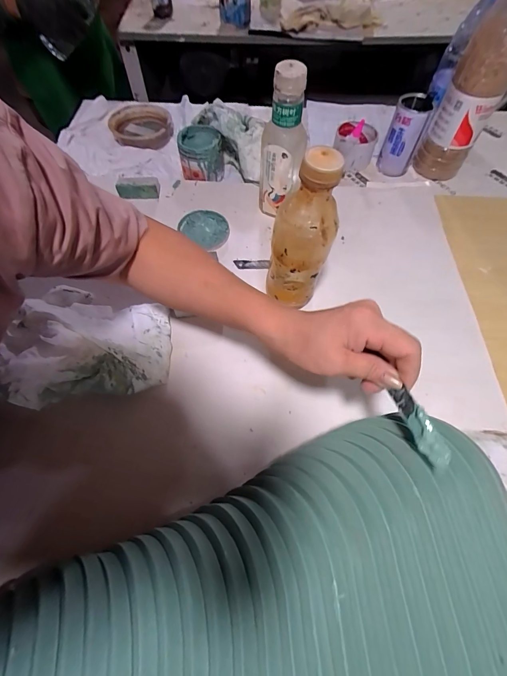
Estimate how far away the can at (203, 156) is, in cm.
58.5
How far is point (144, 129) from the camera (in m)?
0.650
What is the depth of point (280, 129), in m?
0.432
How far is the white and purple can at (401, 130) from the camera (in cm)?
59.2
